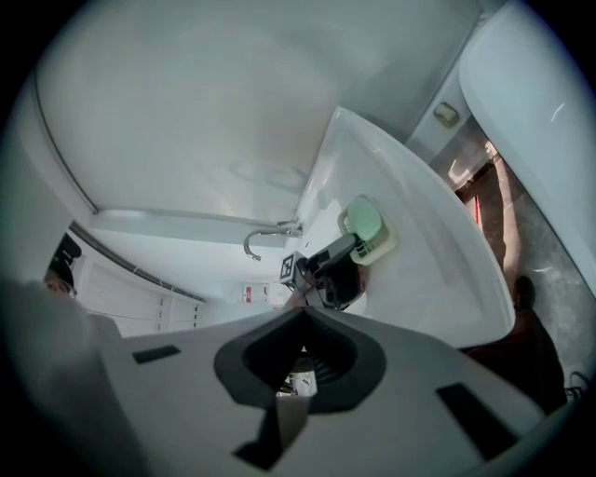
Tell me if the spot at column 249, row 221 is beyond 0.7 metres from the camera. Reply YES or NO.
=> YES
What depth does the camera see the spot at column 354, row 328 at?
=> 0.068 metres
The spot at column 324, row 268 is how far from the camera?
=> 0.234 metres
